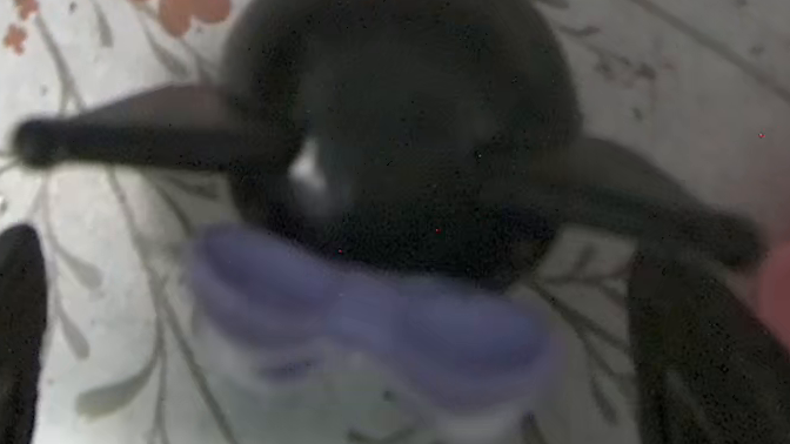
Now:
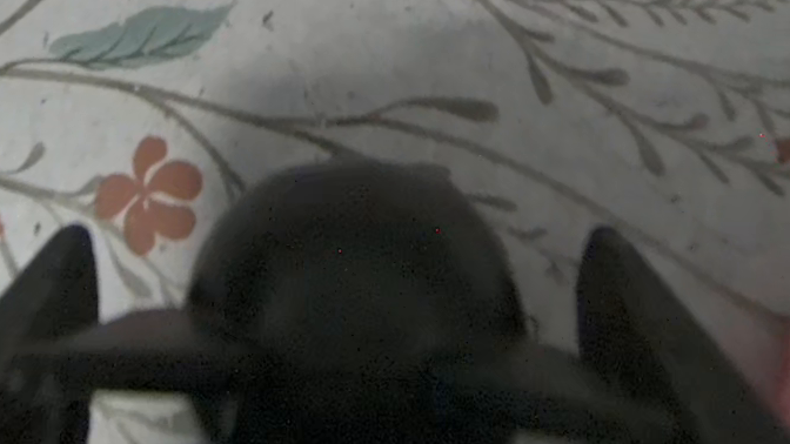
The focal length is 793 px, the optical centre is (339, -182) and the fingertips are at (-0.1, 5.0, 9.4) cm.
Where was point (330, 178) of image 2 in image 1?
out of view
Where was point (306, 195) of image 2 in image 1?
out of view
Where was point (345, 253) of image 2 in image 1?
[386, 41]
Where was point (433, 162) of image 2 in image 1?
out of view
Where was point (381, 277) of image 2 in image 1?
[425, 66]
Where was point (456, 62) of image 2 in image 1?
out of view
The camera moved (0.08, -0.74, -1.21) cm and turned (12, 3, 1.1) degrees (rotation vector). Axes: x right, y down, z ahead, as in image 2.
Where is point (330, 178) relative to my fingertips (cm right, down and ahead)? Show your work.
Same point in image 1: out of view, so can't triangulate
Depth by eye ≈ 8.6 cm
Right of the camera ≈ -0.1 cm
Down from the camera ≈ 3.6 cm
Offset = (right, down, depth) − fingertips = (-0.1, 3.6, 8.6) − (-0.1, 5.0, 9.4) = (0.0, -1.4, -0.8) cm
Between the fingers? maybe
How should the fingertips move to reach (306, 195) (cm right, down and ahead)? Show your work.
Same point in image 1: out of view, so can't triangulate
Depth by eye ≈ 8.4 cm
Right of the camera ≈ -0.3 cm
Down from the camera ≈ 3.8 cm
Offset = (right, down, depth) − fingertips = (-0.3, 3.8, 8.4) − (-0.1, 5.0, 9.4) = (-0.2, -1.2, -1.0) cm
Between the fingers? maybe
